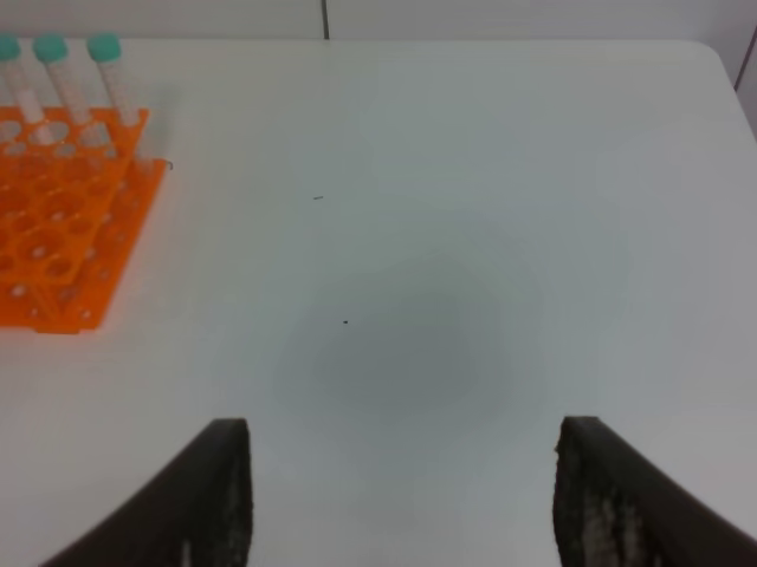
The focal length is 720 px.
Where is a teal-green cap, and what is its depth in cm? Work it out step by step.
Location: (103, 46)
Edges: (89, 51), (119, 44)
Apparent size = √((119 − 89)² + (51 − 44)²) = 31 px
True size ≈ 1.9 cm
Depth = focal length × true size ÷ apparent size = 720 × 1.9 ÷ 31 = 44.1 cm
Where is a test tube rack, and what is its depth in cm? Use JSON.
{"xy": [75, 200], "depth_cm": 46.0}
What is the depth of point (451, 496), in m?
0.385
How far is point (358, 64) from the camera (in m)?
0.654
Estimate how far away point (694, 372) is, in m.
0.435
